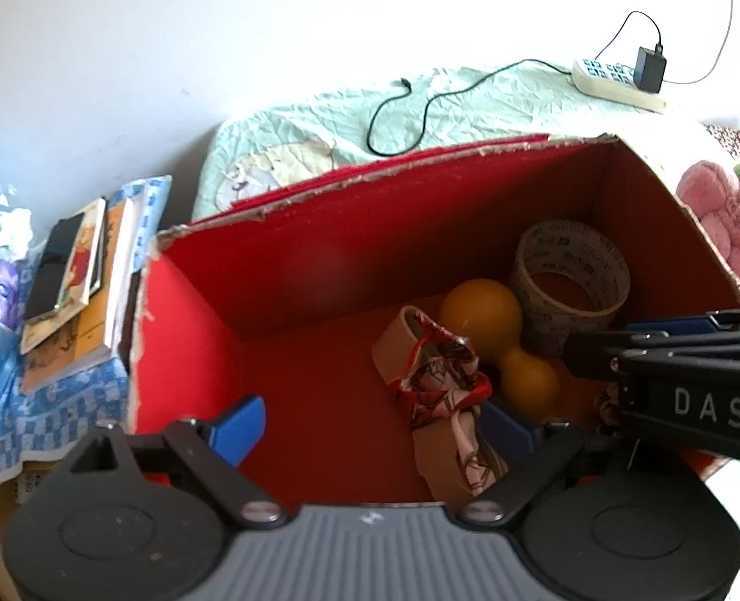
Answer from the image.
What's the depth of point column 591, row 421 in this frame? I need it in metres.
Close to 0.189 m.
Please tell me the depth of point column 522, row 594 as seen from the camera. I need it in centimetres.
Estimated at 3.9 cm.
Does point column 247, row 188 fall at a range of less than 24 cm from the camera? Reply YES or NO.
NO.
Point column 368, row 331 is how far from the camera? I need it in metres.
It's about 0.263 m away.
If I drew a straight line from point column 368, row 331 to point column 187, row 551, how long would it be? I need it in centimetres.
Straight line: 22.1 cm.
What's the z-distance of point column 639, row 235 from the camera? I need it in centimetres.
About 19.2 cm from the camera.
